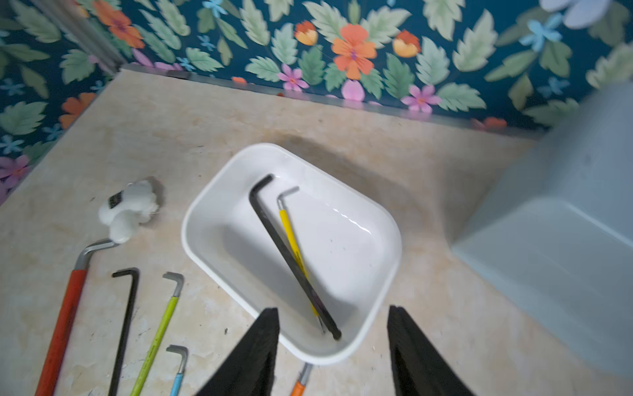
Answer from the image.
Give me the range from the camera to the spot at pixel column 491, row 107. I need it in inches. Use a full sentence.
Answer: Along the camera's viewing axis, the spot at pixel column 491, row 107 is 13.7 in out.
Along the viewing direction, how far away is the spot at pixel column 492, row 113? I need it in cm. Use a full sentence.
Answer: From the viewpoint of this photo, the spot at pixel column 492, row 113 is 35.4 cm away.
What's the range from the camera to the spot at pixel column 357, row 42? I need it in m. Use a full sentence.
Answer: The camera sees the spot at pixel column 357, row 42 at a depth of 0.334 m.
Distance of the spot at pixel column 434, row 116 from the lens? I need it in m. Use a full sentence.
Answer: In camera coordinates, the spot at pixel column 434, row 116 has a depth of 0.384 m.
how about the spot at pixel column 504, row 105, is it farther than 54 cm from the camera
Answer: nope
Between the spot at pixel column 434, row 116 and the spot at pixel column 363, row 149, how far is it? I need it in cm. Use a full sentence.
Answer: The estimated distance from the spot at pixel column 434, row 116 to the spot at pixel column 363, row 149 is 13.8 cm.
